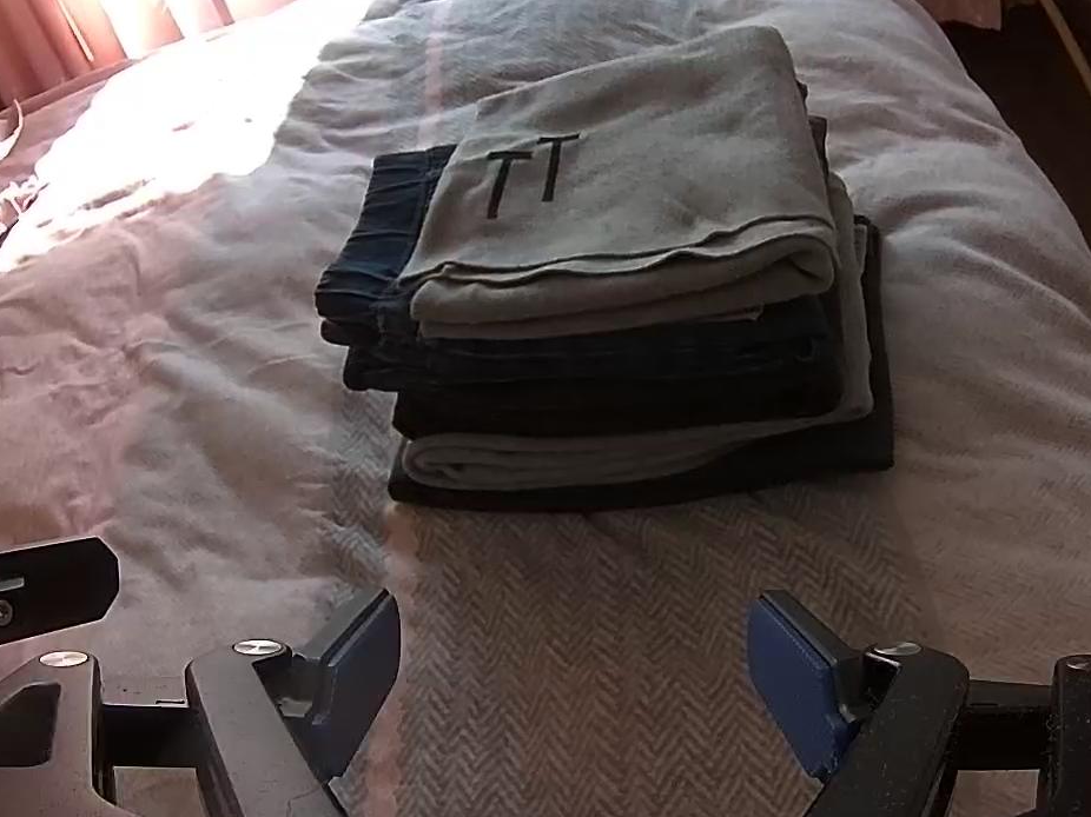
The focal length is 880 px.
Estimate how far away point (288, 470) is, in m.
0.626
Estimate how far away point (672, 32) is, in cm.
89.2
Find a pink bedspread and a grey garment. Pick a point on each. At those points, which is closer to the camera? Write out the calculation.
Pink bedspread: pixel (134, 383), depth ≈ 75.4 cm
Grey garment: pixel (658, 186), depth ≈ 47.8 cm
Depths: 47.8 < 75.4
Closer: grey garment
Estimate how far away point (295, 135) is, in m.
0.957
